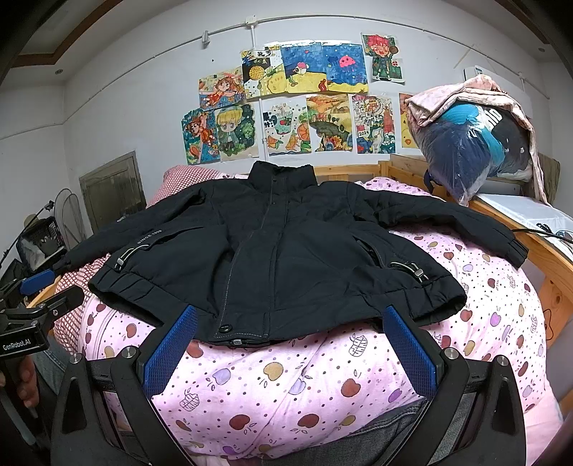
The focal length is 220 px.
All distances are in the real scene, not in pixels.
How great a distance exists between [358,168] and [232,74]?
95.9cm

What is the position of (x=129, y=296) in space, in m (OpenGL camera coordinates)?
(-0.173, -0.059, -0.189)

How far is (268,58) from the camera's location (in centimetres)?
96.7

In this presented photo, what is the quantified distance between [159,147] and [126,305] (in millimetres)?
1444

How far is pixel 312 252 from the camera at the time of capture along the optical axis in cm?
29.7

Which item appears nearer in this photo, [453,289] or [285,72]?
[453,289]

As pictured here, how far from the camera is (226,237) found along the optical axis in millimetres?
329

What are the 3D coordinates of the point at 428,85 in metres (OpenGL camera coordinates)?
(0.893, 0.999, -0.927)

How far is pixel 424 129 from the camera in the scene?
1.794 feet

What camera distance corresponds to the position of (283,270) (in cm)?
26.2

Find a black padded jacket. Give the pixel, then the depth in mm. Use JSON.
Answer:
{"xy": [287, 258], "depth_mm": 280}

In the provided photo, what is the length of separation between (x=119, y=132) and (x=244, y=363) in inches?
74.27

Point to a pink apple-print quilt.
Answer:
[484, 287]

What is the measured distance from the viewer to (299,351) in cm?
19.6

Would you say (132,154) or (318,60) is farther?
(132,154)

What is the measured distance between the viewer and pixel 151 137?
3.974 feet

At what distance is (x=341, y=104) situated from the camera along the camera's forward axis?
1080mm

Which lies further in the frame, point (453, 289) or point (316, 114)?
point (316, 114)

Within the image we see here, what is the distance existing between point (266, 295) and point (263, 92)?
49.42 inches
